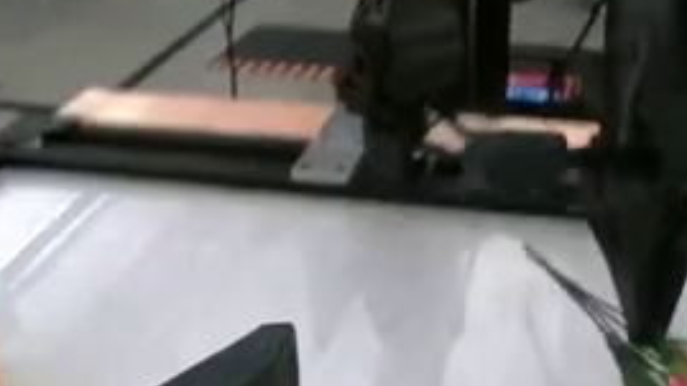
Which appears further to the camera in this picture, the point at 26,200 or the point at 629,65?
the point at 26,200

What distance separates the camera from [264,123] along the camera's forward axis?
829 mm

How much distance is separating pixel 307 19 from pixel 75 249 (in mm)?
3079

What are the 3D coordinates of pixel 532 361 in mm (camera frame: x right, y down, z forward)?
(122, 108, 518)

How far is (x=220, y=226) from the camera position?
2.268ft

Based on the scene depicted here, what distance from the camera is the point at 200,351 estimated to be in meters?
0.558

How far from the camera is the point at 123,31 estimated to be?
3.694 m

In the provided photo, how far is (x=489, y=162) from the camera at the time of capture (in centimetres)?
36.9

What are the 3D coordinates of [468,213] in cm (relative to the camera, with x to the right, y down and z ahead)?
(10.5, 1.7, 67.8)

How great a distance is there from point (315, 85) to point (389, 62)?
7.937 feet

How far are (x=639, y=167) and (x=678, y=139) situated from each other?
0.023 m

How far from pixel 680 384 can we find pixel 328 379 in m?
0.229

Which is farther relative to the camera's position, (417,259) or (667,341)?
(417,259)

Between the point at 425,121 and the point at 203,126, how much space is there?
0.847ft

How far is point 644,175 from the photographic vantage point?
0.358m

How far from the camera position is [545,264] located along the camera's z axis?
1.992 feet

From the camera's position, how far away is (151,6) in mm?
3952

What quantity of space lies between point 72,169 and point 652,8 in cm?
58.6

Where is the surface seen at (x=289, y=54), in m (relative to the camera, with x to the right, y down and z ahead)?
(-0.199, -0.535, 3.303)

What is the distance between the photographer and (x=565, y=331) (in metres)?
0.543

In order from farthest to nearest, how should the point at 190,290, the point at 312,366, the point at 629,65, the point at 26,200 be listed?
the point at 26,200 → the point at 190,290 → the point at 312,366 → the point at 629,65

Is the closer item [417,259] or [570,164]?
[570,164]

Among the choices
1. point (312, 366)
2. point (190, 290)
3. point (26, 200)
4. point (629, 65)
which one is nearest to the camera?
point (629, 65)
